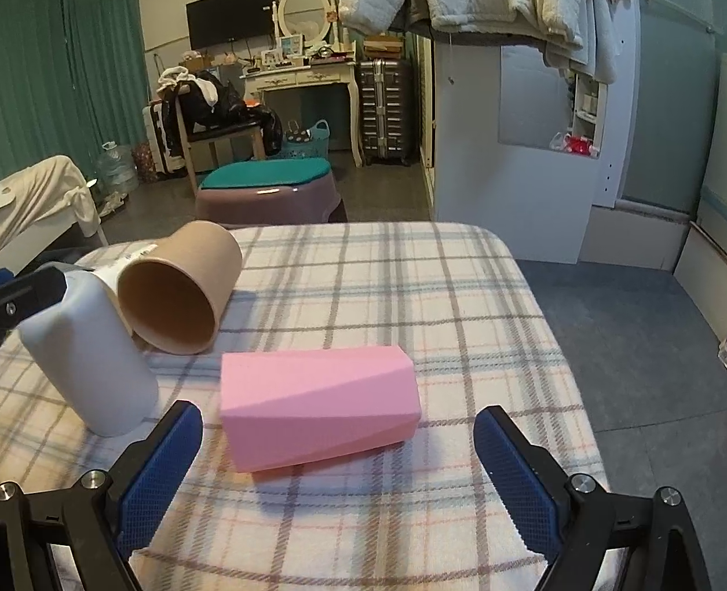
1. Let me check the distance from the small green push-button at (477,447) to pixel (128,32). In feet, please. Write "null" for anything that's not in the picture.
null
2. I want to know how far the pink block is from the camera. In feet, please. Write "null" for anything that's not in the picture.
0.5
